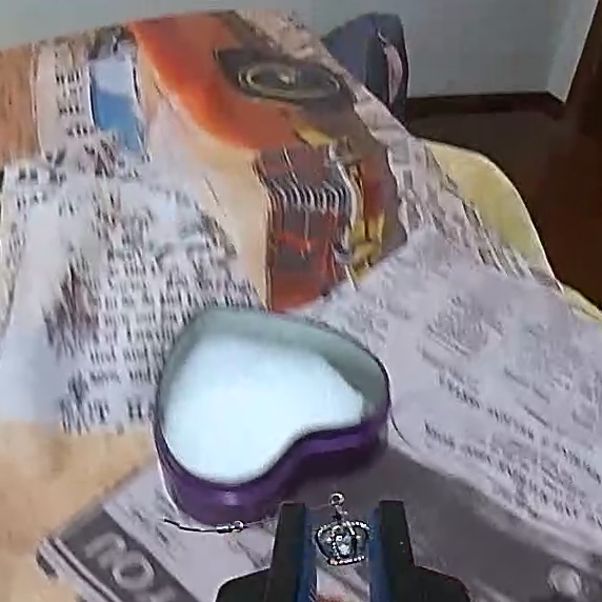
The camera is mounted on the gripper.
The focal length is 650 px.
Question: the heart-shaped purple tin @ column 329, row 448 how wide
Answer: 3.7 inches.

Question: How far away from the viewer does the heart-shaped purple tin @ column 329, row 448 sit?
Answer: 10.1 inches.

